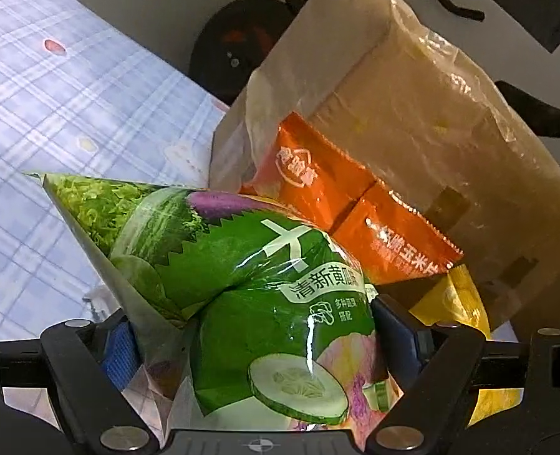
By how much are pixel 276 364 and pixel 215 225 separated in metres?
0.04

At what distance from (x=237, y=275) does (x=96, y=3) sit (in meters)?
1.33

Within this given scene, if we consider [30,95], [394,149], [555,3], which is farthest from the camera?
[555,3]

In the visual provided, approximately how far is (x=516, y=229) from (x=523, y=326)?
60.2cm

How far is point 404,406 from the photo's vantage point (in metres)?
0.07

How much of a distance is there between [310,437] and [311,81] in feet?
0.89

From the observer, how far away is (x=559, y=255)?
0.36 meters

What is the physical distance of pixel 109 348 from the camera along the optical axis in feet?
0.34

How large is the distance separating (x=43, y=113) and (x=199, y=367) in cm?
30.7

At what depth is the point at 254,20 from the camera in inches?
53.87

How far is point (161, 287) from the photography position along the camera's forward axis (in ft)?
0.36

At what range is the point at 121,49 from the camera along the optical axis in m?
0.50

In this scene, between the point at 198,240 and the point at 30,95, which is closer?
the point at 198,240

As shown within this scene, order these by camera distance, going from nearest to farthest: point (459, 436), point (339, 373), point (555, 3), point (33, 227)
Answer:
point (459, 436)
point (339, 373)
point (33, 227)
point (555, 3)

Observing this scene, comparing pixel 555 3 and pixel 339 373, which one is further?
pixel 555 3

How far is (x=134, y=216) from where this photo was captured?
116 millimetres

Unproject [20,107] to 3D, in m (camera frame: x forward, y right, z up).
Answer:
(0.312, -0.202, 0.090)

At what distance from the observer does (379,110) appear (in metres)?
0.27

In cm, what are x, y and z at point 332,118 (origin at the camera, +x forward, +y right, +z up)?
(27.4, 3.2, 6.6)

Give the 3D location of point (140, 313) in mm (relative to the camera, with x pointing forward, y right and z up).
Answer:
(114, -35, -23)

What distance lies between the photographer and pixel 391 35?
244mm

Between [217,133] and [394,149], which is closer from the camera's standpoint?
[394,149]

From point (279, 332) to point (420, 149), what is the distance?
8.51 inches
